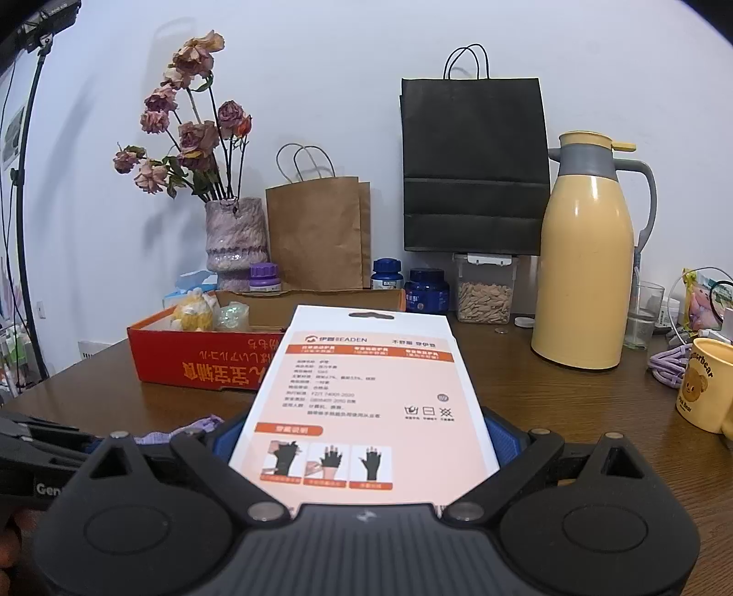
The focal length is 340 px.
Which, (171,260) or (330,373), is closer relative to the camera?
(330,373)

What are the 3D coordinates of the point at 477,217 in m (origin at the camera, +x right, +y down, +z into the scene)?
(0.179, -0.185, 0.515)

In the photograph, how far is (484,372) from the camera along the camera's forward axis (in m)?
0.388

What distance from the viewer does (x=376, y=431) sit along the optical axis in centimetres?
11.1

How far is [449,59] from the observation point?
51.9cm

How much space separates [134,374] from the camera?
38.0 centimetres

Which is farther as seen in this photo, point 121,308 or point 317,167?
point 121,308

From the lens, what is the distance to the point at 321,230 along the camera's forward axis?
613 mm

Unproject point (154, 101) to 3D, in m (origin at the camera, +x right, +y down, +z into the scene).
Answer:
(-0.379, -0.407, 0.411)

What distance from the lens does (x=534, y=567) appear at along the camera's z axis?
0.038 metres

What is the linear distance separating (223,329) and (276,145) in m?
0.450

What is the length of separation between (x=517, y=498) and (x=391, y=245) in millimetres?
643

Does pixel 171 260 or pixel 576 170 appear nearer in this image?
pixel 576 170

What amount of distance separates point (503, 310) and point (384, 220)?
29.2 centimetres

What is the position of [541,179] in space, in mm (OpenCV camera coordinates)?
(284, -248, 466)

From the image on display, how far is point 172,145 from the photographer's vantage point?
69.5 cm

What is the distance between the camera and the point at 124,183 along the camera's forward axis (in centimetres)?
75.4

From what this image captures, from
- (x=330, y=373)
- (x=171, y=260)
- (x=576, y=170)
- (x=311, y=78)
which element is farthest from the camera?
(x=171, y=260)

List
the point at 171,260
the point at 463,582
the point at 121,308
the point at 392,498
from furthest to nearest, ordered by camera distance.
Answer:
1. the point at 121,308
2. the point at 171,260
3. the point at 392,498
4. the point at 463,582

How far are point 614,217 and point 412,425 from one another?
15.26 inches

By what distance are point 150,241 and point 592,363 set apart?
102.9cm

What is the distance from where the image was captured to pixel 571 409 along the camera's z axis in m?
0.291

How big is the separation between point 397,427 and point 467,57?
74.2 cm
